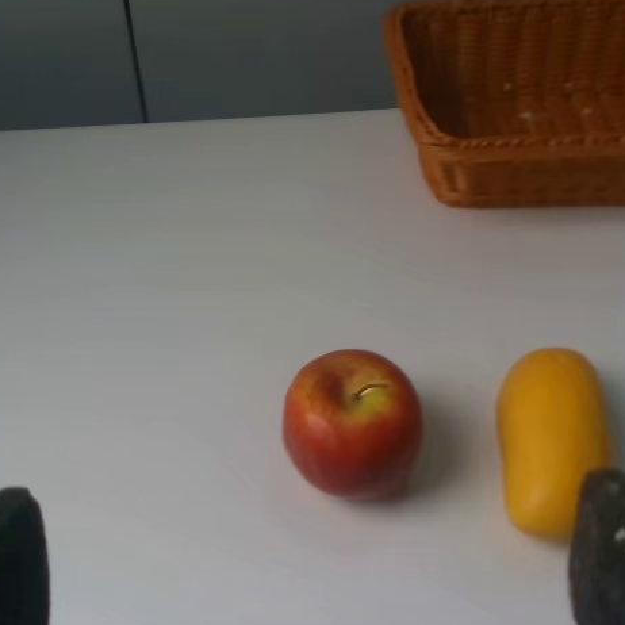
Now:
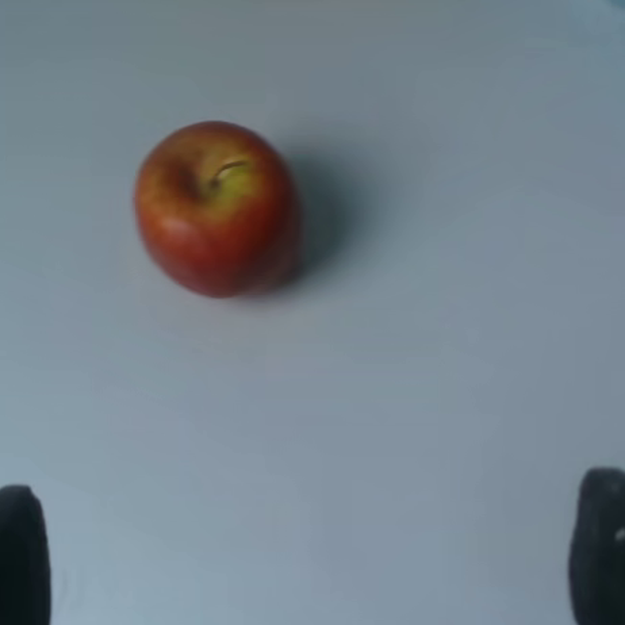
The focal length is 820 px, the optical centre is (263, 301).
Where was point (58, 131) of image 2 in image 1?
[234, 333]
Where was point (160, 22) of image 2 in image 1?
[335, 272]
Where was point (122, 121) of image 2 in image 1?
[286, 337]
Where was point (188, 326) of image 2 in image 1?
[300, 516]
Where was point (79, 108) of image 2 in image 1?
[254, 320]
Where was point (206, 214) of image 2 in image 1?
[344, 419]
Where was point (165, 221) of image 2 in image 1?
[309, 415]
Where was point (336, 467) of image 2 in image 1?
out of view
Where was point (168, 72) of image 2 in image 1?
[332, 310]
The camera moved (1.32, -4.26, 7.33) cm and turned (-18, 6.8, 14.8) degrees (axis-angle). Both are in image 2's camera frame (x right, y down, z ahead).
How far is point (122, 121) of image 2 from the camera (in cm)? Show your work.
Same point in image 1: (286, 337)
Lens distortion: small
Corrected for the turn = (286, 337) rotated by (18, -6.8, -14.8) degrees = (162, 82)
Parallax in x = 162 - 122 = 40 px
Pixels from centre = 162 - 263 = -101 px
Depth = (focal length · move right - pixels from centre · move ahead) / parallax = (820 · 1.32 - (-101) · 7.33) / 40 = (1082.4 - (-740.33)) / 40 = 1822.73 / 40 = 45.6 cm
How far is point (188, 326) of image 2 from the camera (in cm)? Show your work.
Same point in image 1: (300, 516)
Lens distortion: small
Corrected for the turn = (300, 516) rotated by (18, -6.8, -14.8) degrees = (223, 252)
Parallax in y = 252 - 326 = -74 px
Pixels from centre = 252 - 301 = -49 px
Depth = (focal length · move down - pixels from centre · move ahead) / parallax = (820 · (-4.26) - (-49) · 7.33) / (-74) = (-3493.2 - (-359.17)) / (-74) = -3134.03 / (-74) = 42.4 cm
